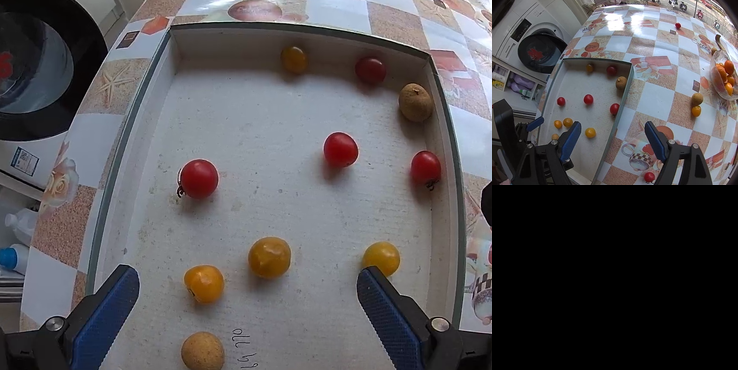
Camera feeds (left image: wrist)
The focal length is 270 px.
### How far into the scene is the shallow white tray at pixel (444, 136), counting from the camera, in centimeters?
14.0 centimeters

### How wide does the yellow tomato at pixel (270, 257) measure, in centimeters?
2.3 centimeters

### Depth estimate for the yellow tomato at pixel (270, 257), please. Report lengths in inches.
5.3 inches

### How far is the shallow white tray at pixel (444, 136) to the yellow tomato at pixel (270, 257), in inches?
5.5 inches

